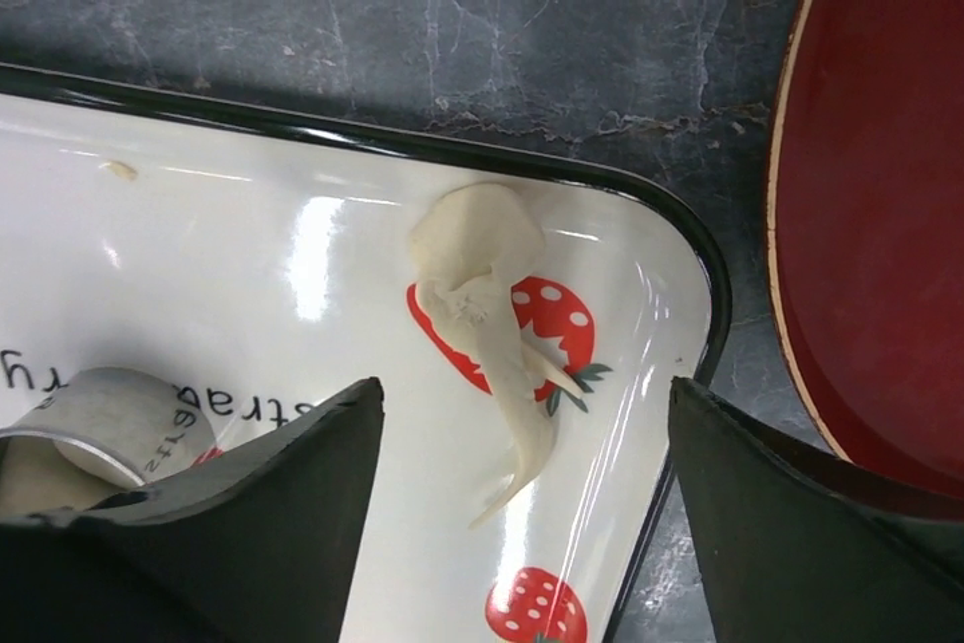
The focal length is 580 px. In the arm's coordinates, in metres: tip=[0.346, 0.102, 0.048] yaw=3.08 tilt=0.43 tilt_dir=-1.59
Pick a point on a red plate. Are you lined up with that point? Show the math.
Red plate: pixel (936, 150)
Going straight down, the gripper lands at: (528, 332)
Offset right in the image: about 0.108 m
Offset up in the image: about 0.056 m
Image right, in the arm's axes = (cos(yaw), sin(yaw)) = (cos(3.08), sin(3.08)) = (-0.998, 0.062)
Image up, in the arm's axes = (-sin(yaw), cos(yaw)) = (-0.062, -0.998)
Move = offset right * image right + offset up * image up = 0.108 * (-0.998, 0.062) + 0.056 * (-0.062, -0.998) = (-0.111, -0.049) m
Target = tip + move = (0.346, 0.102) + (-0.111, -0.049) = (0.235, 0.053) m
Distance to move = sqrt((-0.111)^2 + (-0.049)^2) = 0.121 m
Lined up (within 0.02 m)? 0.121 >= 0.02, so no
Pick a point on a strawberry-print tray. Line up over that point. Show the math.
Strawberry-print tray: pixel (188, 224)
Going straight down, the gripper lands at: (528, 332)
Offset right in the image: about -0.099 m
Offset up in the image: about 0.034 m
Image right, in the arm's axes = (cos(yaw), sin(yaw)) = (cos(3.08), sin(3.08)) = (-0.998, 0.062)
Image up, in the arm's axes = (-sin(yaw), cos(yaw)) = (-0.062, -0.998)
Move = offset right * image right + offset up * image up = -0.099 * (-0.998, 0.062) + 0.034 * (-0.062, -0.998) = (0.097, -0.040) m
Target = tip + move = (0.346, 0.102) + (0.097, -0.040) = (0.443, 0.062) m
Distance to move = sqrt(0.097^2 + (-0.040)^2) = 0.105 m
Lined up before the move (within 0.02 m)? 0.105 >= 0.02, so no
